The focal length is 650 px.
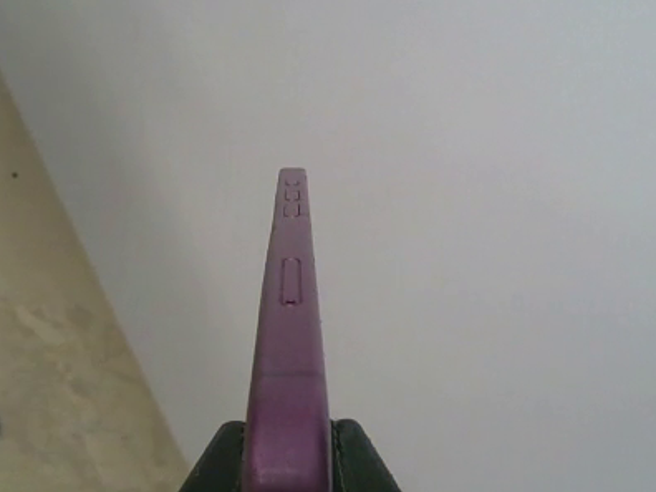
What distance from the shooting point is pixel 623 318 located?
1.478 ft

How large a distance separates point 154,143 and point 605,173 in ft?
1.16

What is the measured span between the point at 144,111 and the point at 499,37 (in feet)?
0.97

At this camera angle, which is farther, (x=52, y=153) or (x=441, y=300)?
(x=52, y=153)

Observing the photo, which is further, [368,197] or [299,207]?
[368,197]

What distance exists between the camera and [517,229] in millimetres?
462

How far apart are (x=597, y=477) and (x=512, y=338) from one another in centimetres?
11.5

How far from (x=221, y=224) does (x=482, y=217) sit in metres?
0.21

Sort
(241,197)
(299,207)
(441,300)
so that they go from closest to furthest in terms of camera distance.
(299,207), (441,300), (241,197)

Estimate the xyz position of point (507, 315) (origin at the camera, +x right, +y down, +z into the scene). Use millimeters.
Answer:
(129, 50, 476)

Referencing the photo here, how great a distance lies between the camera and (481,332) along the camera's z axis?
1.593 feet

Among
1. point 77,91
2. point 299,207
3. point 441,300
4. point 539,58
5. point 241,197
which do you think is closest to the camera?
point 299,207

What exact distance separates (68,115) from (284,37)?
224mm

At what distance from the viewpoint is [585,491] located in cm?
48.2

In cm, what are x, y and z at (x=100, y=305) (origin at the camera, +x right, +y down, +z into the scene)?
(-21.1, 5.5, 59.0)

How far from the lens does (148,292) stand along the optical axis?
1.914ft

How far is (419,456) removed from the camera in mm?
522

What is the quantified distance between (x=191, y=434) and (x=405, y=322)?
0.24m

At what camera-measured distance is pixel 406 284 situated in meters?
0.50

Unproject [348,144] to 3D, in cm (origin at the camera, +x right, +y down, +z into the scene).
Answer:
(1.5, -7.7, 49.3)

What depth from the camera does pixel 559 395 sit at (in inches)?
18.71

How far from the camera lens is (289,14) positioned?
1.604 feet

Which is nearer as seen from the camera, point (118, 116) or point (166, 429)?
point (118, 116)
